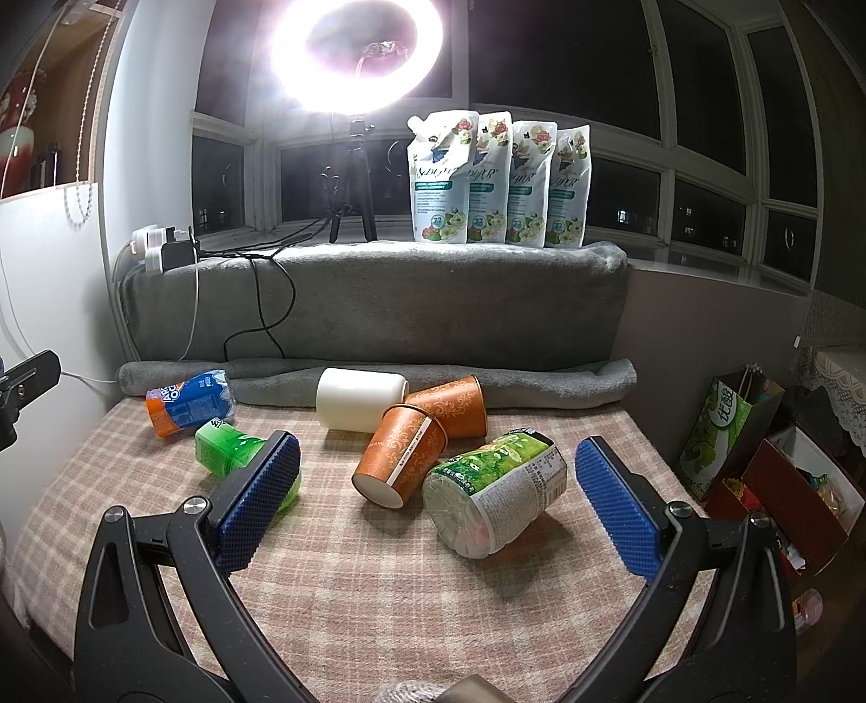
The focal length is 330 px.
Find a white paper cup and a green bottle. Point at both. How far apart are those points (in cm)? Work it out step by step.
White paper cup: at (353, 401), depth ≈ 34.6 cm
Green bottle: at (223, 450), depth ≈ 25.6 cm
Gap across the image ≈ 11.7 cm
Depth gap = 34.6 − 25.6 = 9.0 cm
Total distance = √(gap across the image² + depth gap²) = √(11.7² + 9.0²) = 14.8 cm
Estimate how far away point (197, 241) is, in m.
0.41
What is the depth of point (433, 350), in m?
0.45
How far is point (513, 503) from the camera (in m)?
0.21
